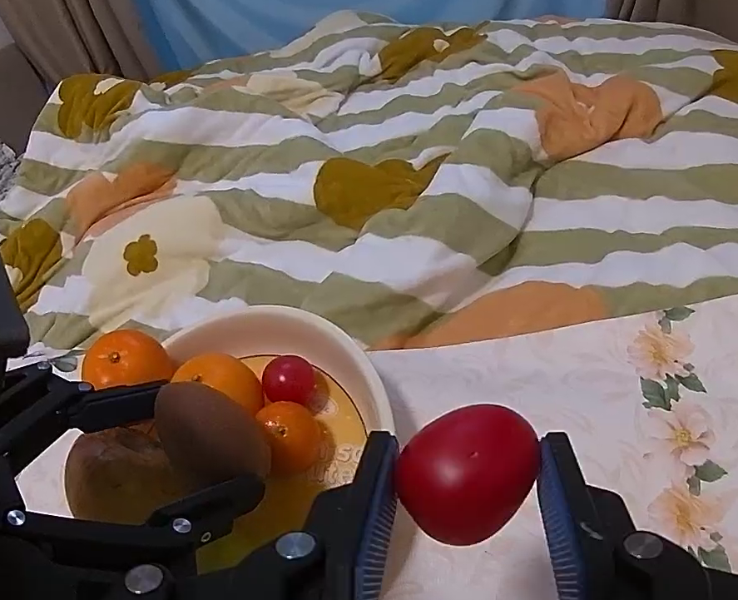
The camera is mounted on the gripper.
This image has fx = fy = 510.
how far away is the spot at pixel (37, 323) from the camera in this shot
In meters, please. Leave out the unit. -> 0.808
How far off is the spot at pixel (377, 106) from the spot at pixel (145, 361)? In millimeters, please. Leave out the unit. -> 753
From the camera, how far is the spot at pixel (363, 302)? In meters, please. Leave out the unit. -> 0.516
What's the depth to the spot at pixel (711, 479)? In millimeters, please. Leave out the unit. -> 197
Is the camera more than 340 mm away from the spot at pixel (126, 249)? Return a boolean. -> True
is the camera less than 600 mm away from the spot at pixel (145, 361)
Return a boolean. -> True
